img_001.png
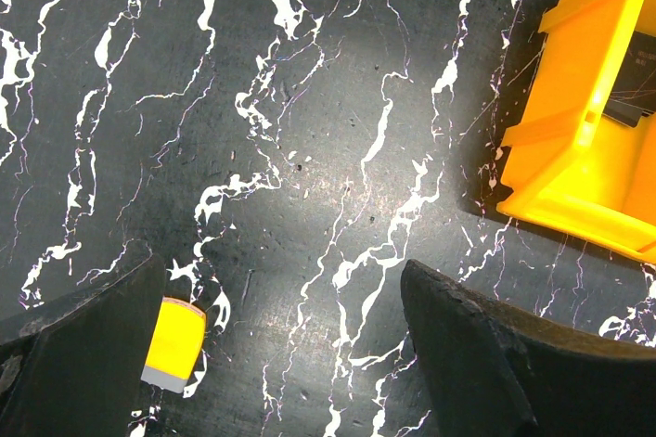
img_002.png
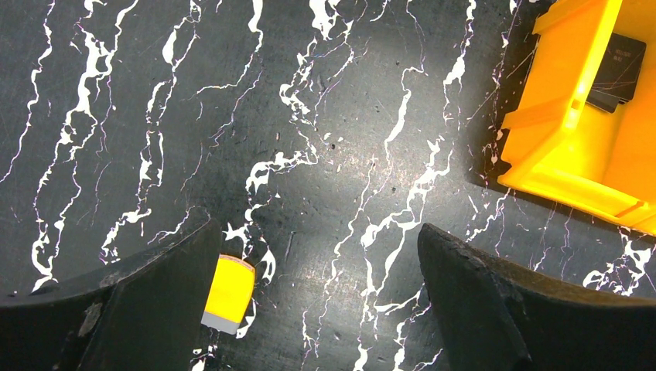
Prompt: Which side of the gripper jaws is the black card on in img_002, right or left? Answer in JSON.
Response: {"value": "right"}

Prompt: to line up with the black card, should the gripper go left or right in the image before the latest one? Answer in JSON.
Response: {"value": "right"}

